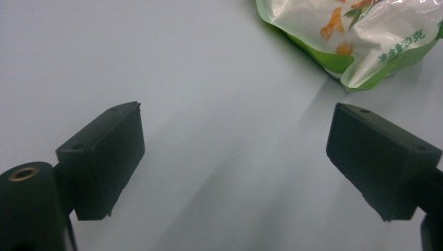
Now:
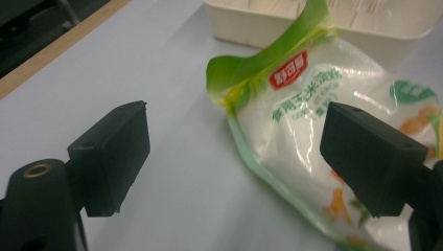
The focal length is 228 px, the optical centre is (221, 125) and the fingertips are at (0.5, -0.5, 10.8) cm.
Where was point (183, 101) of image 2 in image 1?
out of view
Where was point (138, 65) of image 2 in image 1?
out of view
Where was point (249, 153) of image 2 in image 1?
[265, 10]
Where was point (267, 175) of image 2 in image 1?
[279, 27]
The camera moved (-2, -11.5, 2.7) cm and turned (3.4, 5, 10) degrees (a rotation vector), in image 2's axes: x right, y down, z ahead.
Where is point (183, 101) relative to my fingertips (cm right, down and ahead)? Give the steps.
In image 1: out of view, so can't triangulate
Depth by eye: about 23.8 cm
Right of the camera = (x - centre x) * depth / focal length = (183 - 221) * 23.8 / 228 = -4.0 cm
Down from the camera = (y - centre y) * depth / focal length = (101 - 125) * 23.8 / 228 = -2.5 cm
Offset = (right, down, depth) - fingertips = (-4.0, -2.5, 23.8) - (0.5, -0.5, 10.8) = (-4.5, -2.0, 13.0) cm
If I closed now, would that point be between the fingertips? no
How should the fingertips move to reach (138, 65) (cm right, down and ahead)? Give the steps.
In image 1: out of view, so can't triangulate
Depth by eye: about 28.2 cm
Right of the camera: about -10.4 cm
Down from the camera: about -7.5 cm
Offset = (right, down, depth) - fingertips = (-10.4, -7.5, 28.2) - (0.5, -0.5, 10.8) = (-10.9, -7.0, 17.4) cm
If I closed now, would that point be between the fingertips? no
